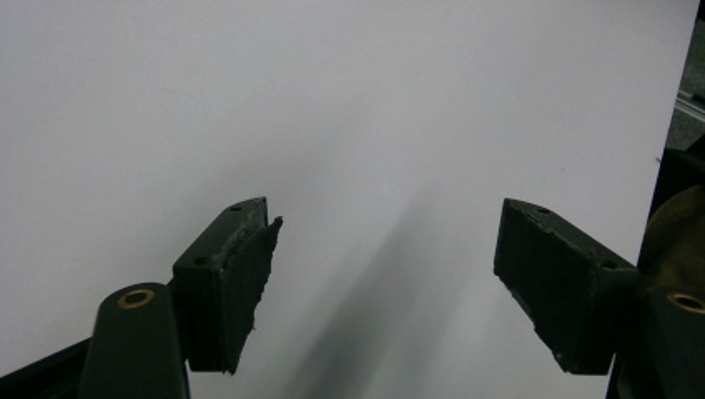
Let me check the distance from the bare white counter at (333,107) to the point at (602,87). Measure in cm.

around 16.0cm

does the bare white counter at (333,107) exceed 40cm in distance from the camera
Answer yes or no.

no

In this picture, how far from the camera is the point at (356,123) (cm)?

around 18.0cm

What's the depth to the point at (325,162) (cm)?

around 16.9cm

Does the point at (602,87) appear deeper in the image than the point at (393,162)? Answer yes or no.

yes

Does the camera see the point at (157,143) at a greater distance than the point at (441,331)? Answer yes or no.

yes

